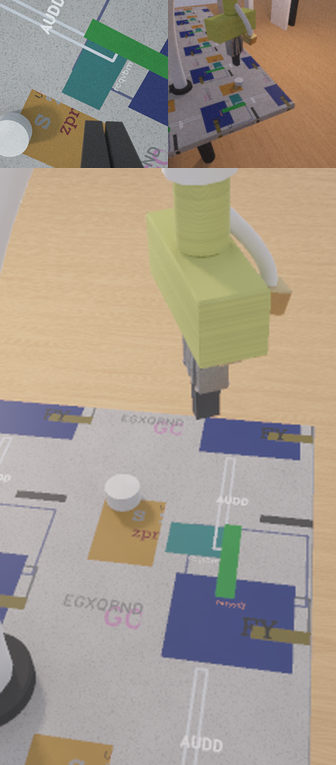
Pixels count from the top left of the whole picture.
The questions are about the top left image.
### Figure out whether the cylinder lies left or right of the hand.
Options: left | right
left

### Still short of the cylinder after the jaws advance 20 cm straight ahead?
Options: No | Yes
No

